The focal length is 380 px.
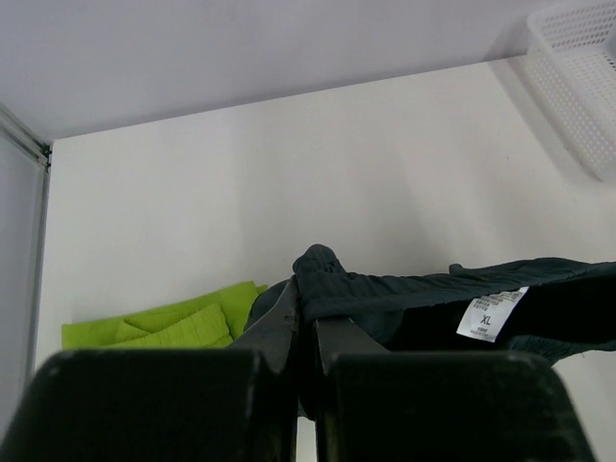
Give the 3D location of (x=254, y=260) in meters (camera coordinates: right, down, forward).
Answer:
(-0.084, 0.044, 0.603)

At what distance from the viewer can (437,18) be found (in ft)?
2.124

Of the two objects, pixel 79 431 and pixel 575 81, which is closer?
pixel 79 431

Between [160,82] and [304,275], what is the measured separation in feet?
2.093

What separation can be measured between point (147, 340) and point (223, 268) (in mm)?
149

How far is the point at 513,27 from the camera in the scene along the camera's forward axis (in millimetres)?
700

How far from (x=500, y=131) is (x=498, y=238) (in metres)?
0.216

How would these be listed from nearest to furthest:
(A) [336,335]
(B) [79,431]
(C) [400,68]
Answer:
(B) [79,431]
(A) [336,335]
(C) [400,68]

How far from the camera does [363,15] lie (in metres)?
0.614

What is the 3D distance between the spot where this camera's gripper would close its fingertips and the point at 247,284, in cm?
42.0

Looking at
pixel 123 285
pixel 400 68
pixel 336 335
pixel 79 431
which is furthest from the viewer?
pixel 400 68

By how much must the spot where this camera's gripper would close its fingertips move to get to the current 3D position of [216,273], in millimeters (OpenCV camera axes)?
(-141, 47, 446)

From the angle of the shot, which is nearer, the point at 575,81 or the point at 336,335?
the point at 336,335

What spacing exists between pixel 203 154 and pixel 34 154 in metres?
0.343

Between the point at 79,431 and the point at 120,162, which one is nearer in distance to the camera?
the point at 79,431

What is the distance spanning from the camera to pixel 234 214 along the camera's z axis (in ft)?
2.084

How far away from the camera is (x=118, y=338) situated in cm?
53.7

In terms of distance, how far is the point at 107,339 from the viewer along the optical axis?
1.780 feet

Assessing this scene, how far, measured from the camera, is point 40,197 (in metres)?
0.715

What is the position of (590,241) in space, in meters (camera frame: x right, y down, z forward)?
(0.451, 0.014, 0.599)

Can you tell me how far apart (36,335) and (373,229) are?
0.556 metres

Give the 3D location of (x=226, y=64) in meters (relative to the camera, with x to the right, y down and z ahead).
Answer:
(-0.138, -0.286, 0.650)

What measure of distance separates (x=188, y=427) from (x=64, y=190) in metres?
0.771

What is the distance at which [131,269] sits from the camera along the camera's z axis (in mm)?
605

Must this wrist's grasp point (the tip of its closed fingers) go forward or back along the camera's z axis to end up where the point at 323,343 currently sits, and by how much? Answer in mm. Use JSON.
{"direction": "back", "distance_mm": 68}

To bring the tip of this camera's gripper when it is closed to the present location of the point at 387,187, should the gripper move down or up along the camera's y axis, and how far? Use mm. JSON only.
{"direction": "up", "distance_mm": 94}

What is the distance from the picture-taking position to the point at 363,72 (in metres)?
0.727
